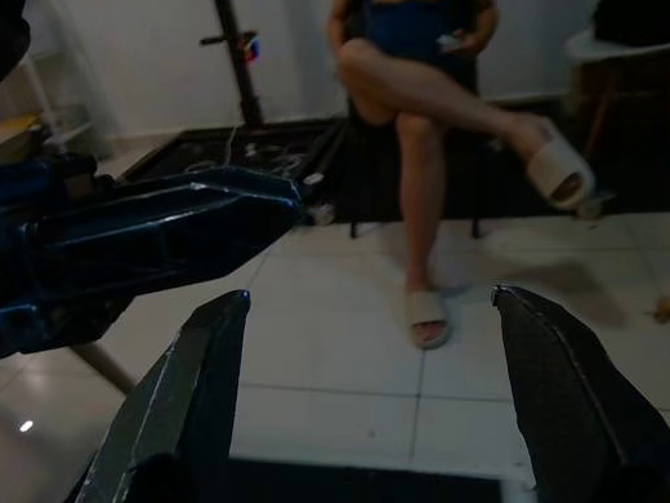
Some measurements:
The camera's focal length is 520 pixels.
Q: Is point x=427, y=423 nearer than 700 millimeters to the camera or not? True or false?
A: false
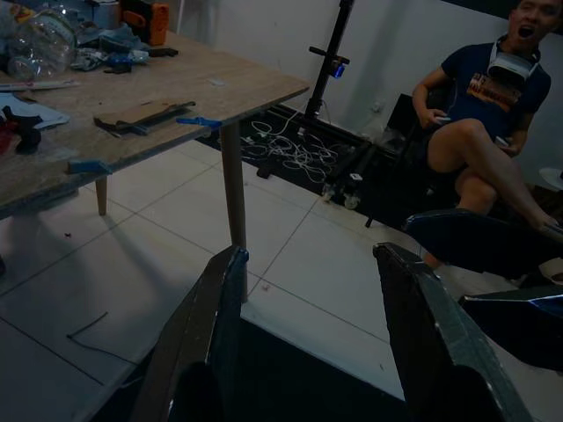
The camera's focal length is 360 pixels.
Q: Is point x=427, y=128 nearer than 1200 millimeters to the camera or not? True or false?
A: false
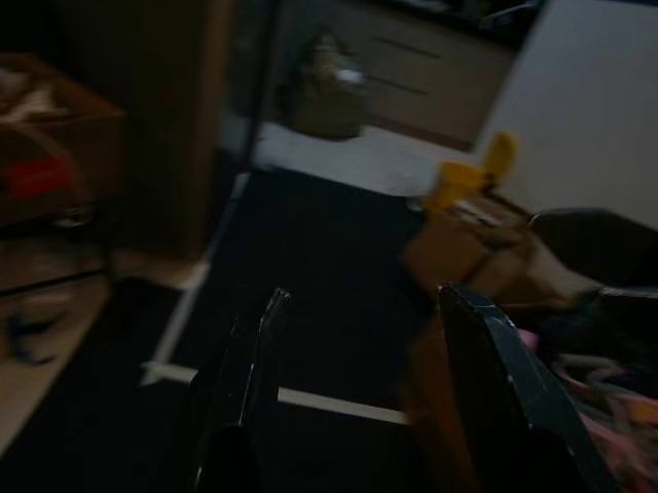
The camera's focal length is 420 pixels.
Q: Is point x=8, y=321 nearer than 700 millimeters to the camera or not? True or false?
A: false
